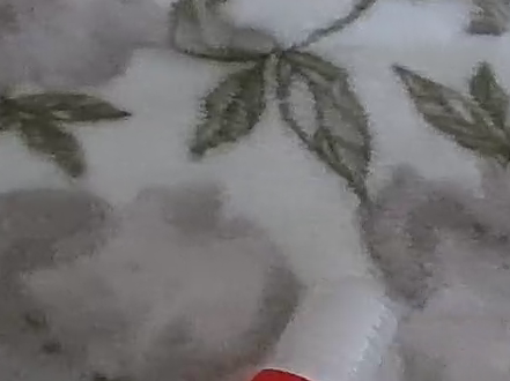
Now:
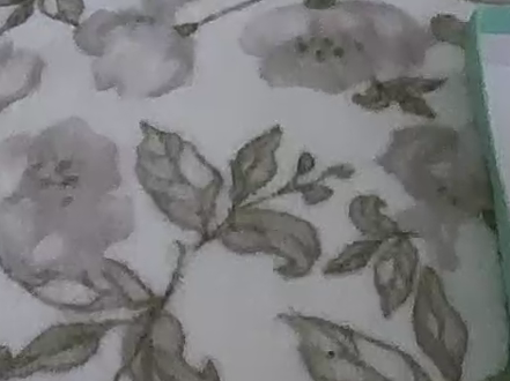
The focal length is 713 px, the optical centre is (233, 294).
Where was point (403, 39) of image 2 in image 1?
out of view
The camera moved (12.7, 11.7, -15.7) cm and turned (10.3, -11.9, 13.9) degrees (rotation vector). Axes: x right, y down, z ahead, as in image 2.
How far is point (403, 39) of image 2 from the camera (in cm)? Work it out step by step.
Match in image 1: out of view, so can't triangulate
Estimated depth ≈ 27.8 cm
